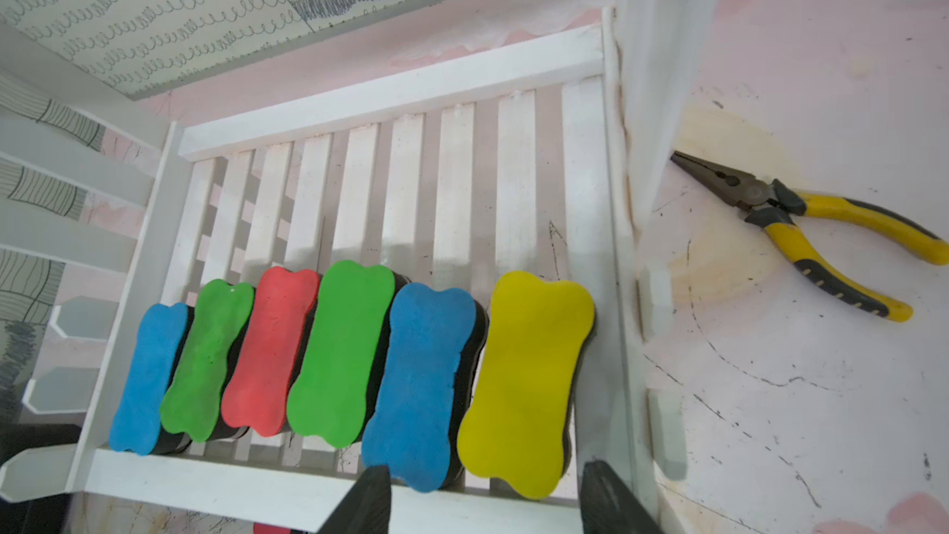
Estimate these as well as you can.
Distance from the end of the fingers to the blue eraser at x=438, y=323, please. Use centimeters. 6.3 centimeters
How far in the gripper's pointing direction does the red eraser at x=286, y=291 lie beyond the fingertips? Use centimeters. 8.9 centimeters
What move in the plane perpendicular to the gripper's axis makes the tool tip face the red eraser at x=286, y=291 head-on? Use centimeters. 9.4 centimeters left, then 0.3 centimeters up
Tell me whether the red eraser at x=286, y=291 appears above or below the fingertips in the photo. above
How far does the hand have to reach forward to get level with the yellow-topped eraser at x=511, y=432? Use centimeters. 2.9 centimeters
